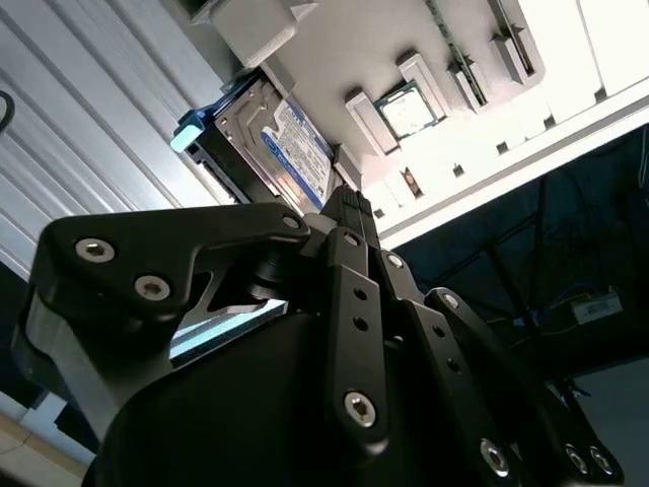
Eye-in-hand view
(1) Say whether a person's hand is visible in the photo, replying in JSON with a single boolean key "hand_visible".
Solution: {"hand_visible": false}
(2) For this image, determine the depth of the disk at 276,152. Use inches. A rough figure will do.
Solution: 9
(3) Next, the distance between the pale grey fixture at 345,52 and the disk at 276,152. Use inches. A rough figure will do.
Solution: 5
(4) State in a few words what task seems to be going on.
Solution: Handling a hard drive with a gripper
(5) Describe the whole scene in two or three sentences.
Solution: A black robotic gripper with silver screws fills the foreground, its fingertips close to a hard drive with a white and blue label. Beyond it is a pale fixture with slots holding a small square chip and thin green boards. A ribbed grey surface lies to the left, and a dark area with some cables is on the right.
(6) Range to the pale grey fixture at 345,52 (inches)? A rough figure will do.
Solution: 12
